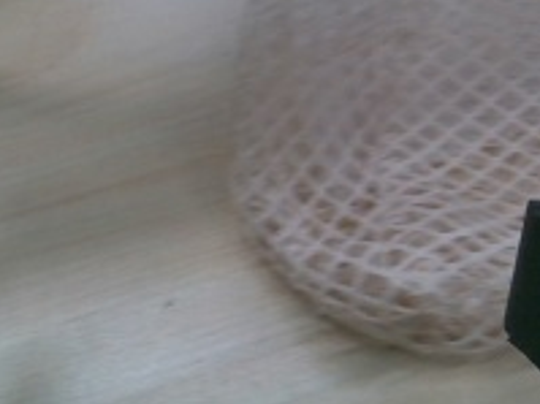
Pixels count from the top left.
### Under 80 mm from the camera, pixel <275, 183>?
No.

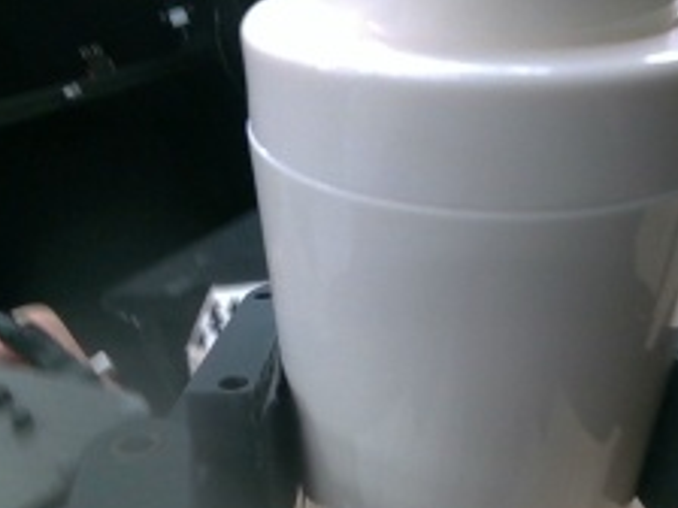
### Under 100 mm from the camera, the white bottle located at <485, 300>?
Yes.

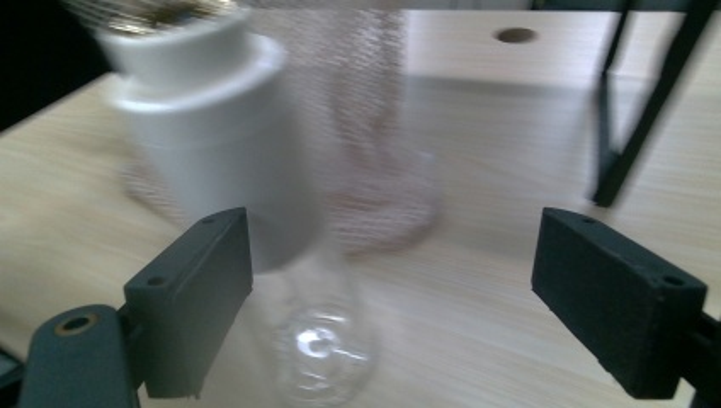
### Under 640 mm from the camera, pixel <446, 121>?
Yes.

